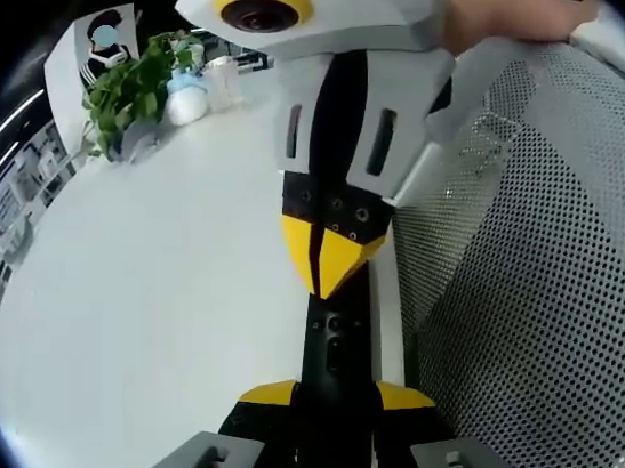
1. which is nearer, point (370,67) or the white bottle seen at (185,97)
Point (370,67), it seems.
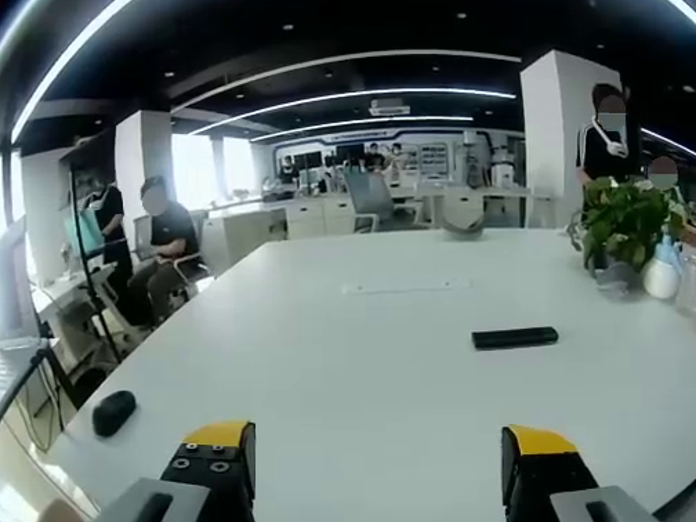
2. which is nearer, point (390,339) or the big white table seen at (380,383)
The big white table seen at (380,383), it seems.
